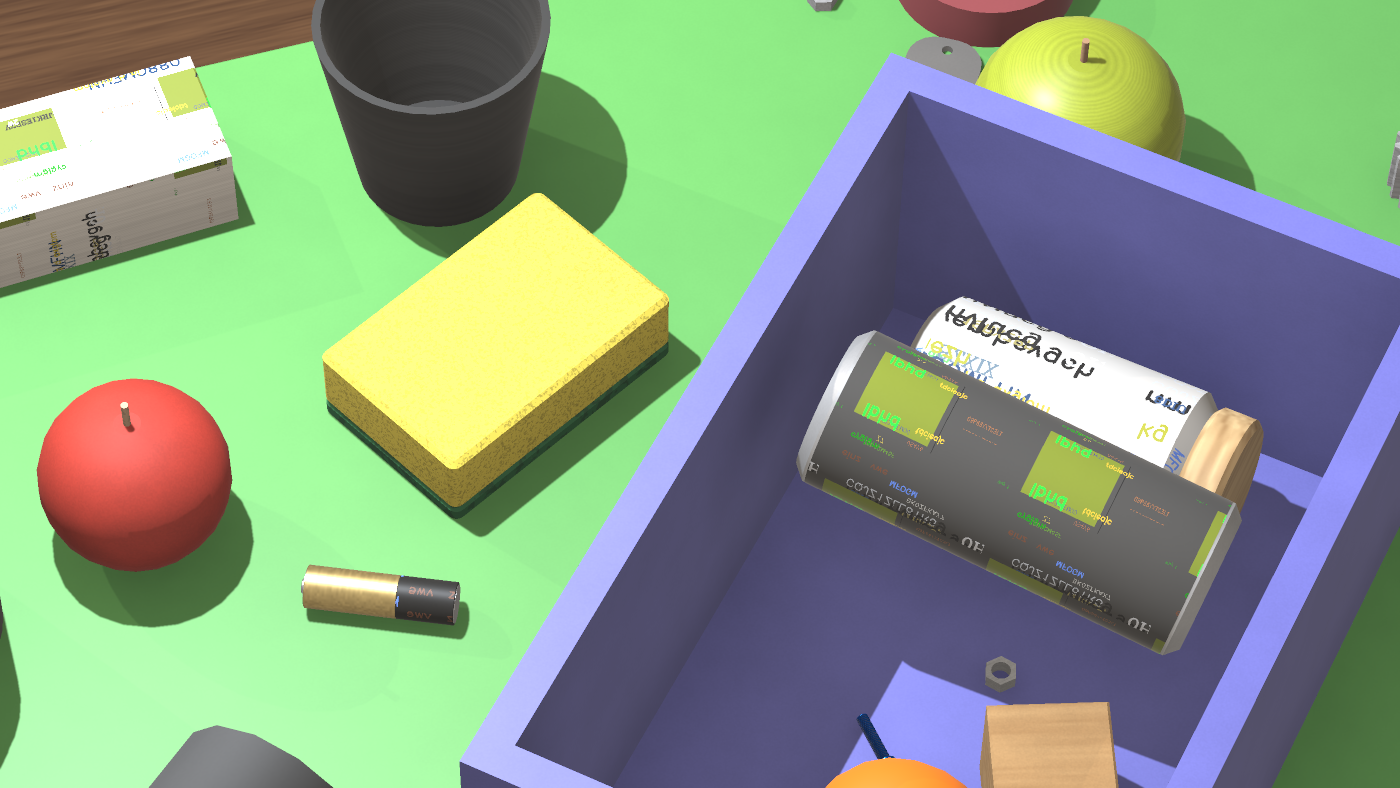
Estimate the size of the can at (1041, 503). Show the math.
Real span ≈ 13.3 cm
Endpoints: (822, 398), (1210, 584)
Apparent span = √((1210 − 822)² + (584 − 398)²) = 430 px
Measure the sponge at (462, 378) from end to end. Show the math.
Real span ≈ 10.6 cm
Endpoints: (373, 450), (618, 255)
Apparent span = √((618 − 373)² + (450 − 255)²) = 313 px
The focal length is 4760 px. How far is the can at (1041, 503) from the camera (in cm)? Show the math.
Distance = focal length × real span / apparent span = 4760 × 13.3 / 430 = 147.2 cm
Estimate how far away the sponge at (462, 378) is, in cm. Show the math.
Distance = focal length × real span / apparent span = 4760 × 10.6 / 313 = 161.2 cm
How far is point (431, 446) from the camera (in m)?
1.559
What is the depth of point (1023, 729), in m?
1.486
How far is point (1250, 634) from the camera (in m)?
1.414
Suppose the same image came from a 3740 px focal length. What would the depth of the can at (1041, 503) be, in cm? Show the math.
Distance = focal length × real span / apparent span = 3740 × 13.3 / 430 = 115.7 cm
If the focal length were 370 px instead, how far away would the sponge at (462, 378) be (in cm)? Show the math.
Distance = focal length × real span / apparent span = 370 × 10.6 / 313 = 12.5 cm
